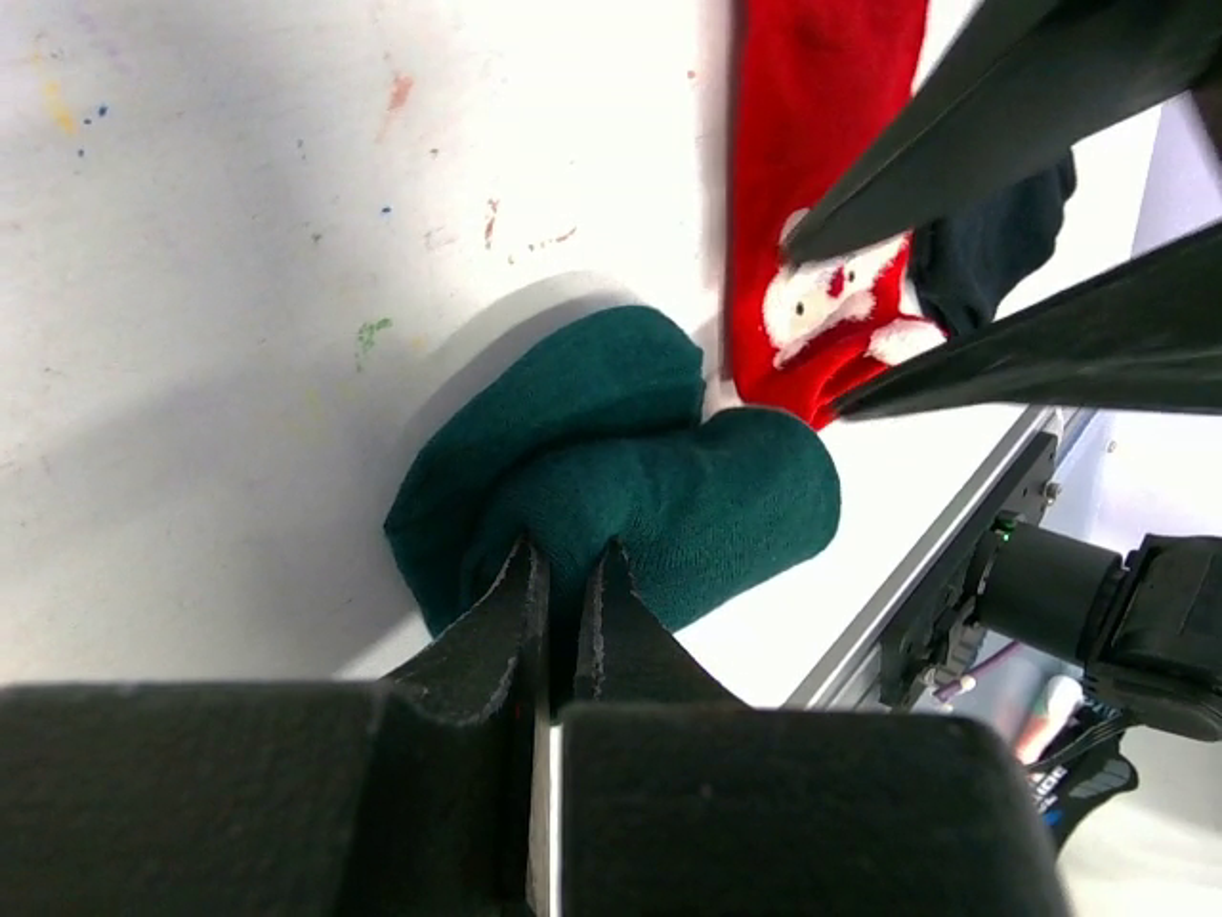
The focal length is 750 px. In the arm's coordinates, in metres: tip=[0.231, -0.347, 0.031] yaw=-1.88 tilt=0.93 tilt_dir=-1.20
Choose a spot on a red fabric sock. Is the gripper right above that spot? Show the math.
Red fabric sock: at (829, 65)
Where the gripper would land: (504, 517)
Gap right in the image ≈ 0.093 m
Gap up in the image ≈ 0.097 m
Image right, in the arm's axes = (cos(yaw), sin(yaw)) = (cos(-1.88), sin(-1.88)) = (-0.304, -0.953)
Image up, in the arm's axes = (-sin(yaw), cos(yaw)) = (0.953, -0.304)
Move = gap right · image right + gap up · image up = 0.093 · (-0.304, -0.953) + 0.097 · (0.953, -0.304) = (0.064, -0.118) m
Goal = tip + move = (0.231, -0.347) + (0.064, -0.118) = (0.295, -0.465) m
Length of the move = √(0.064² + (-0.118)²) = 0.134 m
Lined up (within 0.02 m)? 0.134 ≥ 0.02, so no
